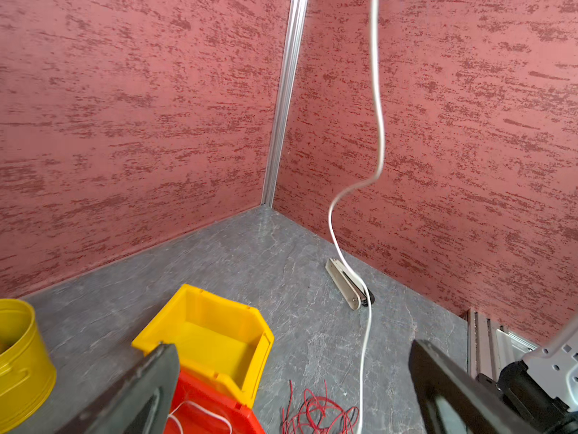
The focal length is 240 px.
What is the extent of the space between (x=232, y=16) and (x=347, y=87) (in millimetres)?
341

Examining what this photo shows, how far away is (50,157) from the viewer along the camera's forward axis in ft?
1.359

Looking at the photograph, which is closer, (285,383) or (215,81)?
(285,383)

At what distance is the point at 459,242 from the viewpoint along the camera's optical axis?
64.2cm

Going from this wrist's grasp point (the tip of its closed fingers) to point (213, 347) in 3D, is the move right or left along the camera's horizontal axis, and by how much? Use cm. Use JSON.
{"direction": "left", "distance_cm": 13.4}

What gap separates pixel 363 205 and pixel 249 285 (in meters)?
0.423

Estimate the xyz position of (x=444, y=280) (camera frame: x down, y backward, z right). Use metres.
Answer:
(0.168, -0.687, 0.445)

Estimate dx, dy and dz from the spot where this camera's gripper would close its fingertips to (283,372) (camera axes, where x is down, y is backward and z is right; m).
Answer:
(0.201, -0.328, -0.011)

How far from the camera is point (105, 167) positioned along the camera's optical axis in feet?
1.595

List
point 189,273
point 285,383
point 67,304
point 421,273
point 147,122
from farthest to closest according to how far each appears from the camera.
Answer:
point 421,273 → point 189,273 → point 147,122 → point 67,304 → point 285,383

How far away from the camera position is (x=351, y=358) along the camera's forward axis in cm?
47.1

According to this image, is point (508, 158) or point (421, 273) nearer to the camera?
point (508, 158)

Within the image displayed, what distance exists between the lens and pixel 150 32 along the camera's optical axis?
17.84 inches

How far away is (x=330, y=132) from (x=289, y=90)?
0.192 metres

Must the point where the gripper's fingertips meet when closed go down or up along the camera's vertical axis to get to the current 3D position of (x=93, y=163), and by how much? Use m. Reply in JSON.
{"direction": "up", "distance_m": 0.144}

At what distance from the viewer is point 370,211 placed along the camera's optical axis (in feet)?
2.497

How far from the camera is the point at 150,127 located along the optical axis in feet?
1.712

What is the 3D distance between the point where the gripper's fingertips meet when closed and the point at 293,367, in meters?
0.393

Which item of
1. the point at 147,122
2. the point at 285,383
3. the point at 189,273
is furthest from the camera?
the point at 189,273

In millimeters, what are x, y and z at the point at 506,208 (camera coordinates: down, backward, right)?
(-18, -567, 518)

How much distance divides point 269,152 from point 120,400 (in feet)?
2.841

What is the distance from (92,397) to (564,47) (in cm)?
97.1

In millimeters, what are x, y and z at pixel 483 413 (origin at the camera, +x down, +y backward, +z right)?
(46, -60, 48)

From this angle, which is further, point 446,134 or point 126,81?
point 446,134

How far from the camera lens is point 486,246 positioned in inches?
24.00

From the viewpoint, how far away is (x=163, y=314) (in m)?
0.382

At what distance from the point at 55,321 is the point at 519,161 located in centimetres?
95.7
